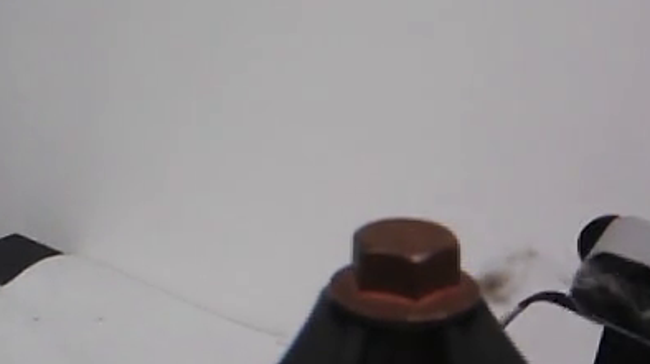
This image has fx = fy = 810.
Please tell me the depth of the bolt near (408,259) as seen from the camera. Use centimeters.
approximately 10.4 centimeters

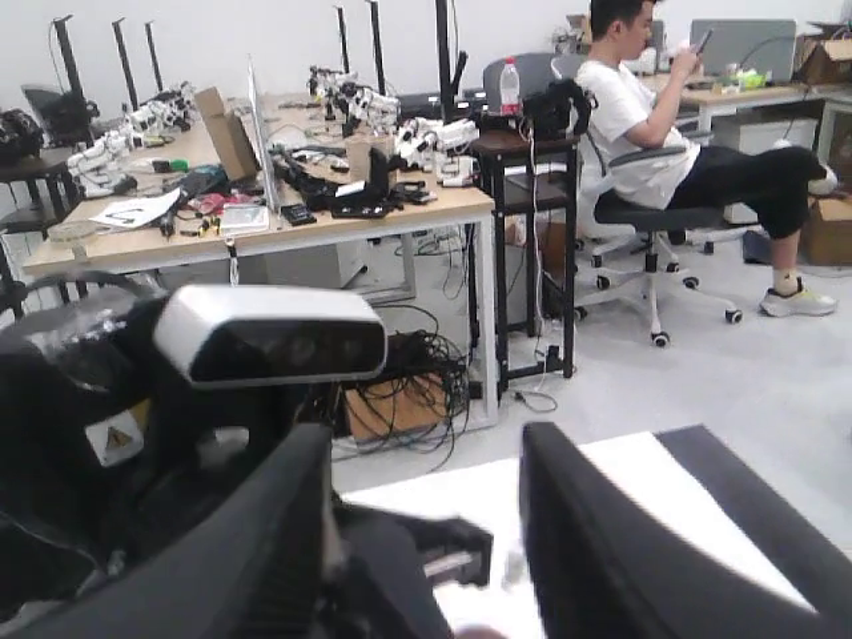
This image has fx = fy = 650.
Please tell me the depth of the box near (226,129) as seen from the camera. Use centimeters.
approximately 213.8 centimeters

